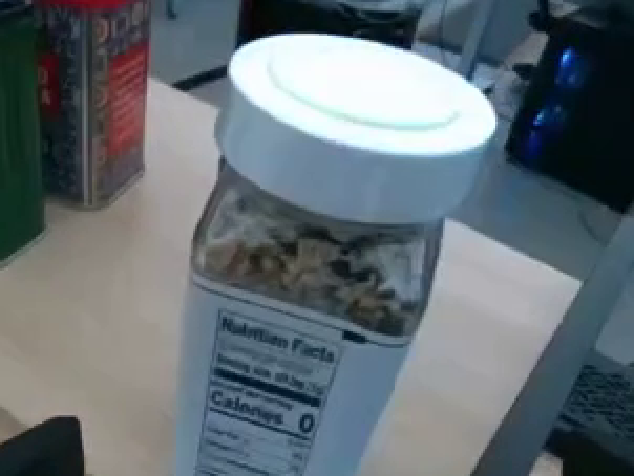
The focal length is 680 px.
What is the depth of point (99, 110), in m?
0.24
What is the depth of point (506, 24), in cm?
270.8
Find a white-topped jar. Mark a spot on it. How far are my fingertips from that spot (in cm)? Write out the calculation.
Where the fingertips would meet: at (329, 452), depth: about 10.9 cm
White-topped jar: at (355, 128), depth: about 10.0 cm
Ahead = object depth - fingertip depth = 10.0 - 10.9 = -0.9 cm
Right of the fingertips: about 0.3 cm
Down from the fingertips: about -4.9 cm
Distance = sqrt(ahead^2 + right^2 + down^2) = sqrt((-0.9)^2 + 0.3^2 + (-4.9)^2) = 5.0 cm
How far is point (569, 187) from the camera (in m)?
2.42
